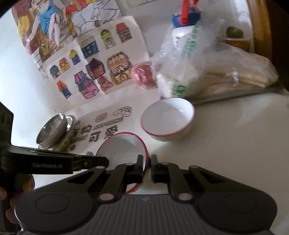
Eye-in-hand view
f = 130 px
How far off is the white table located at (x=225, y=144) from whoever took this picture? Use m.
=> 0.17 metres
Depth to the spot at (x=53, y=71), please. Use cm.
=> 37 centimetres
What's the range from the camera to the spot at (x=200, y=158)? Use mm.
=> 175 millimetres
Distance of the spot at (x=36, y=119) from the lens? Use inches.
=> 21 inches
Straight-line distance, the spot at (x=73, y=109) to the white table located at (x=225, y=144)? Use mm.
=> 522 millimetres
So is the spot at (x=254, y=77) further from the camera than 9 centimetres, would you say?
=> yep
